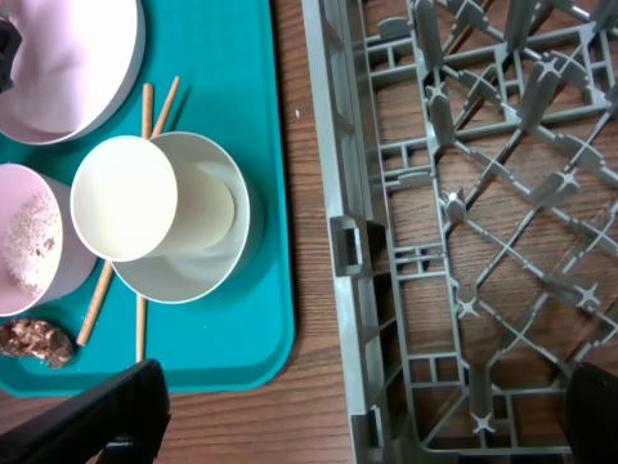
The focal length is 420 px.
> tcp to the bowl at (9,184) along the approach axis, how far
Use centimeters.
approximately 25.4 cm
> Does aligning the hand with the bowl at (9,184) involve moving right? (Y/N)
N
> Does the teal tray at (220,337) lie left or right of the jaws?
left
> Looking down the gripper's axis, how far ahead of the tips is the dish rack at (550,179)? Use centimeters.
approximately 12.6 cm
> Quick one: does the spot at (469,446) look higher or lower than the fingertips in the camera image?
lower
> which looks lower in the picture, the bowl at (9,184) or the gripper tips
the gripper tips
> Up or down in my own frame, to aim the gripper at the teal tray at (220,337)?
down
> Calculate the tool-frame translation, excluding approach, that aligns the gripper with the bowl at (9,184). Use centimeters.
29.7 cm to the left / 3.8 cm down
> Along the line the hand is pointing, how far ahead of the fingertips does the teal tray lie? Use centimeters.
approximately 19.0 cm
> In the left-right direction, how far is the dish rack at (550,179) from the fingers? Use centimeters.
9.1 cm to the right
